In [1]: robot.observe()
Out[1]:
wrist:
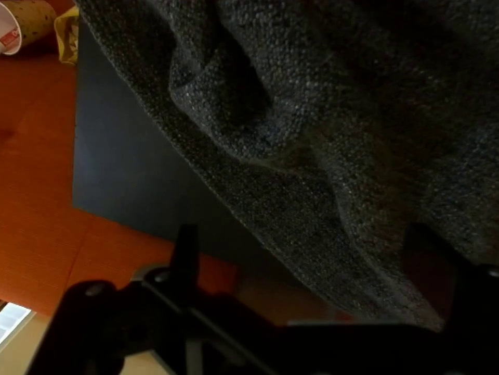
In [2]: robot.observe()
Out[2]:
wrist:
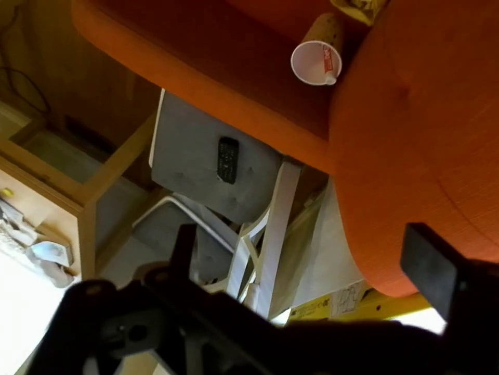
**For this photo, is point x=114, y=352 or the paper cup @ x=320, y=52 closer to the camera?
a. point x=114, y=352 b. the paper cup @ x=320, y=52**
a

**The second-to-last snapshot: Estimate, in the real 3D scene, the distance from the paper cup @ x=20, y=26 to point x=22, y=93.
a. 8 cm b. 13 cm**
b

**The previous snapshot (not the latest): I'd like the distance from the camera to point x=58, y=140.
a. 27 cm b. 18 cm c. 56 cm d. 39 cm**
c

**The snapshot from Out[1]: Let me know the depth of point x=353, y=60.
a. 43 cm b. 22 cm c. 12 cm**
b

